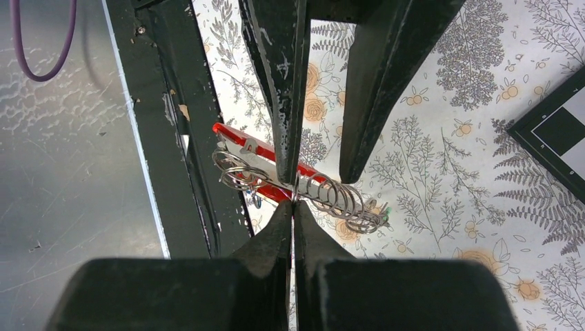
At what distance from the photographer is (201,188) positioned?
1.282ft

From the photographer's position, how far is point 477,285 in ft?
0.10

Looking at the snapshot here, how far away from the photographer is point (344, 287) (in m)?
0.03

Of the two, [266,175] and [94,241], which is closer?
[266,175]

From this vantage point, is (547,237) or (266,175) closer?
(266,175)

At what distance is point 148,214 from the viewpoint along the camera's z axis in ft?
1.33

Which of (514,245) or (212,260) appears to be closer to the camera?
(212,260)

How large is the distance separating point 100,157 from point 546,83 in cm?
55.8

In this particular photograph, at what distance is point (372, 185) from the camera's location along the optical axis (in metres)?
0.35

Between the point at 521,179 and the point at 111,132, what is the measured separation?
515 millimetres

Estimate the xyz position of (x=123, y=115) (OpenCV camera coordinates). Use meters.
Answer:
(-0.240, -0.075, 0.414)

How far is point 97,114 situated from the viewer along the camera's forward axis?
423 millimetres

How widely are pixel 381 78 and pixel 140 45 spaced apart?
41.4 cm

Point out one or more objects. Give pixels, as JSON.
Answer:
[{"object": "keyring", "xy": [236, 169]}, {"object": "keys", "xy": [345, 200]}]

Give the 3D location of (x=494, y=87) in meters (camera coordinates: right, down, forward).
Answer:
(0.215, -0.088, 0.318)

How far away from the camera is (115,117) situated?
41.7 centimetres

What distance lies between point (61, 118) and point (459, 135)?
0.54m

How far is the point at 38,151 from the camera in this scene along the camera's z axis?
1.467ft
